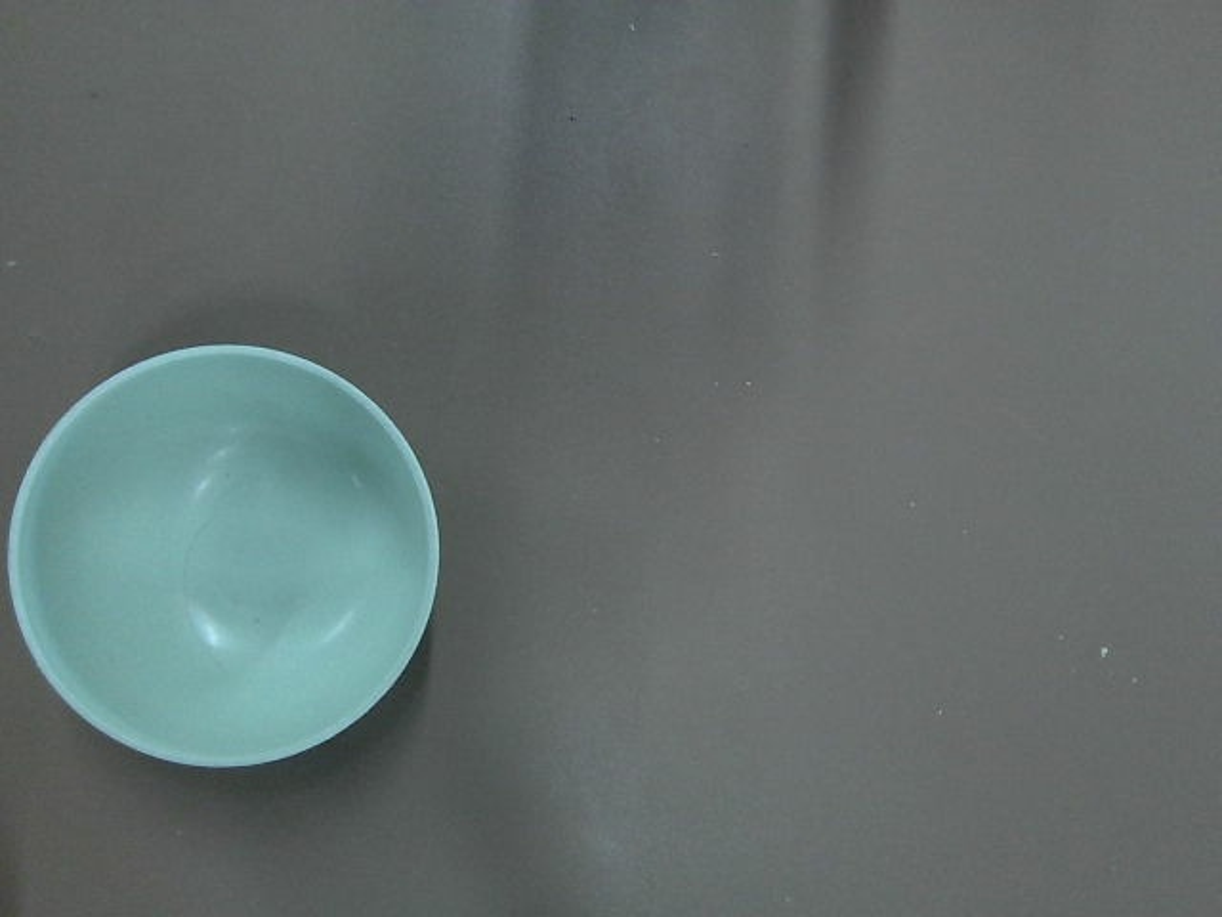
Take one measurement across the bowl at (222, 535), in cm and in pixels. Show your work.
True size ≈ 13.6 cm
Edges: (223, 346), (223, 765)
Size in pixels = 765 - 346 = 419 px
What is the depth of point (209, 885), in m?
0.333
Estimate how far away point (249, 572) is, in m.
0.332
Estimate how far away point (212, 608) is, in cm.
32.9
